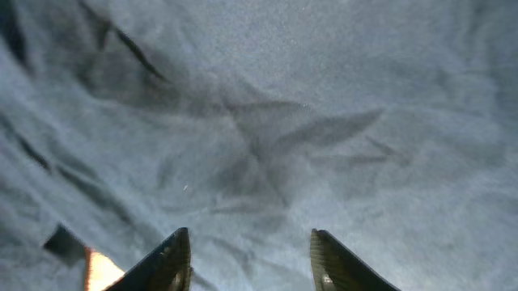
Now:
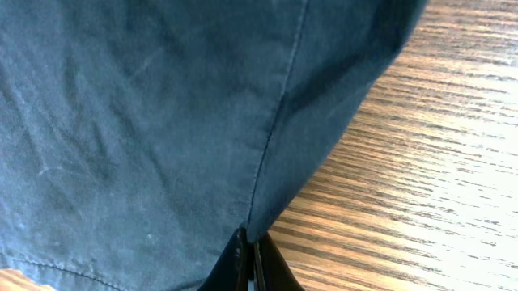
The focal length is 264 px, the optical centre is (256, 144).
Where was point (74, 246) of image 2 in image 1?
out of view
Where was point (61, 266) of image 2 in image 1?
out of view
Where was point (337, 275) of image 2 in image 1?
out of view
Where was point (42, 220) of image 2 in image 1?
out of view
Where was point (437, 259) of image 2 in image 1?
out of view
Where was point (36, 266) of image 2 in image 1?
out of view
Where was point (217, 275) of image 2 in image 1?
on the gripper
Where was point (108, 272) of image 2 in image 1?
out of view
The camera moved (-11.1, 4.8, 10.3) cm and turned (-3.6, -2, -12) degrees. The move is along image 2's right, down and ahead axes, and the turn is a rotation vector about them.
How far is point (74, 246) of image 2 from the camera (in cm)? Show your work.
Same point in image 1: out of view, so can't triangulate
Depth: about 13.7 cm
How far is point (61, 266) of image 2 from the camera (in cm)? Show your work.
Same point in image 1: out of view, so can't triangulate
Depth: about 14.6 cm
